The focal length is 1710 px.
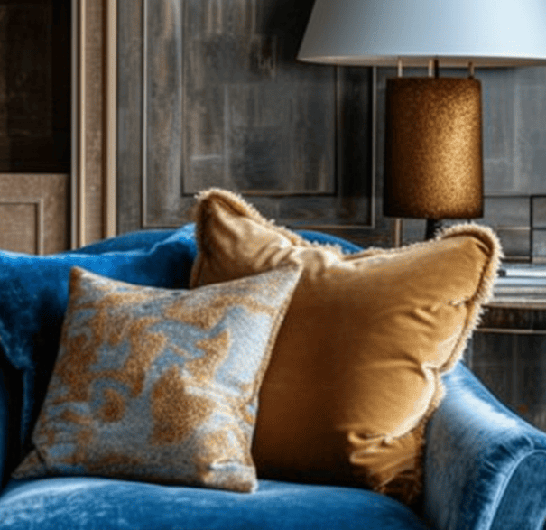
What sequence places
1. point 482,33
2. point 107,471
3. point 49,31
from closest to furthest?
point 107,471 < point 482,33 < point 49,31

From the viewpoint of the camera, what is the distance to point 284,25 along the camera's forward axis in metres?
4.35

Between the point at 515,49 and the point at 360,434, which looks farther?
the point at 515,49

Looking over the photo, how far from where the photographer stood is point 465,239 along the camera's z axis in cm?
288

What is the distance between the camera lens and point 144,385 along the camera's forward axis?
2737 millimetres

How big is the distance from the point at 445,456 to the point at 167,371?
47 cm

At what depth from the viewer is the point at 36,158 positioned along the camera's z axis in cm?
479

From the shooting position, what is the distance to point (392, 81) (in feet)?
13.0

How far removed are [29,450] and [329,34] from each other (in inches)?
55.7

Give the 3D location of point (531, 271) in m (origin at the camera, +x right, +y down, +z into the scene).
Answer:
(0.60, 0.01, 3.95)

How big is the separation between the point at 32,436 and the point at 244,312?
1.40ft

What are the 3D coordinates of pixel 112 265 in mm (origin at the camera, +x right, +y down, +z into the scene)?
(-291, 0, 3097)

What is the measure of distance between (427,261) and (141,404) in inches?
21.3

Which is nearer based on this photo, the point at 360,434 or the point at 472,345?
the point at 360,434

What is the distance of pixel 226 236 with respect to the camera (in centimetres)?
304

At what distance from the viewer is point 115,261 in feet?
10.2

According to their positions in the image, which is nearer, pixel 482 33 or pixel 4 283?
pixel 4 283

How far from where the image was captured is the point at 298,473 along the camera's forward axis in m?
2.81

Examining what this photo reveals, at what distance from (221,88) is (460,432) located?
1927mm

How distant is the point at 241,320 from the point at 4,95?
221cm

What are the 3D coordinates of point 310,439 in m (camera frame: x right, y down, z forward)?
(0.06, 0.29, 2.79)

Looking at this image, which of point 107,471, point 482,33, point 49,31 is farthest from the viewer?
point 49,31

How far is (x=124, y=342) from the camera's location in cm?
279
